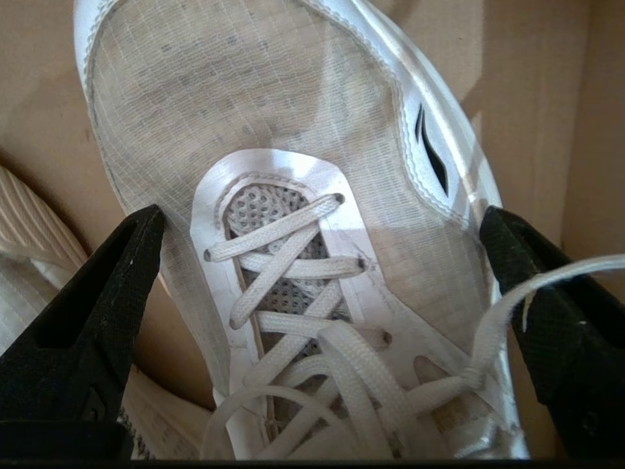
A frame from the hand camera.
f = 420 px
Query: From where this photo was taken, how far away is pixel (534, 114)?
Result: 15 centimeters
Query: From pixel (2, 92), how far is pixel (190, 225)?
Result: 11 centimeters
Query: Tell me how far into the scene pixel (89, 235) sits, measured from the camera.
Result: 17 centimeters
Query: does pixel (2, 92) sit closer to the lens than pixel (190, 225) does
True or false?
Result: false
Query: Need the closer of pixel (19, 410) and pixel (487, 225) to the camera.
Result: pixel (19, 410)
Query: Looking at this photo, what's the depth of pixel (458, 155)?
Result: 11 centimeters
